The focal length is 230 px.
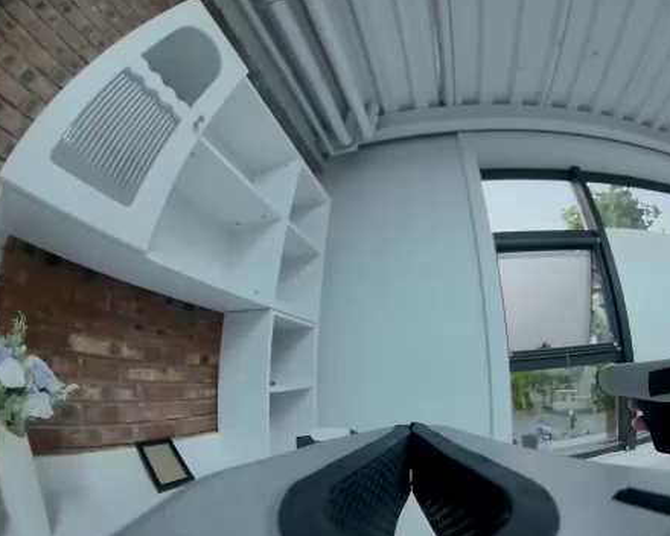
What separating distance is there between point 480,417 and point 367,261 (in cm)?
104.3

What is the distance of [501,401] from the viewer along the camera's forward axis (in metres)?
0.746

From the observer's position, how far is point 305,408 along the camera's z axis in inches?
32.70

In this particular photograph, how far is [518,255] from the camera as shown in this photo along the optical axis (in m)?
1.321

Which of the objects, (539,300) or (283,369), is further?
(539,300)

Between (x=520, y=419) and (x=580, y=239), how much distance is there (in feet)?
4.412

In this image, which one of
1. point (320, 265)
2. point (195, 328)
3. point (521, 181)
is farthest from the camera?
point (521, 181)

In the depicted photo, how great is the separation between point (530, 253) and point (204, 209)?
189.2 centimetres

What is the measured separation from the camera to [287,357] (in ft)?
3.129

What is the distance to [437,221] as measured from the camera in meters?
1.273

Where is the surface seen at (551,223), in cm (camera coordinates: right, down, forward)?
(157.3, -42.4, 125.5)

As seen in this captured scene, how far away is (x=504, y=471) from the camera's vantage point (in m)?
0.039

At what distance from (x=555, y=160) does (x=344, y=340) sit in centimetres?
215.6

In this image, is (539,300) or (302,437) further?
(539,300)

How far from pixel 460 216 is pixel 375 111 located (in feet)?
3.405

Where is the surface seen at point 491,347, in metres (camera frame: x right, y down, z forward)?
(0.727, 0.366, 0.871)

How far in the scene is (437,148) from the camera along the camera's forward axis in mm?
1518

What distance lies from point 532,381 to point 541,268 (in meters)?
0.815

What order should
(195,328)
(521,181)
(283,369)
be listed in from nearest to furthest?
(195,328), (283,369), (521,181)

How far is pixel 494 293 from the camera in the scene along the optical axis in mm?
967

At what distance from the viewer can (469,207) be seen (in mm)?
1225

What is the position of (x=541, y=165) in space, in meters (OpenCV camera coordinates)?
(1.610, -0.959, 1.387)

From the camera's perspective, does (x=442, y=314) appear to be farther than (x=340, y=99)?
No
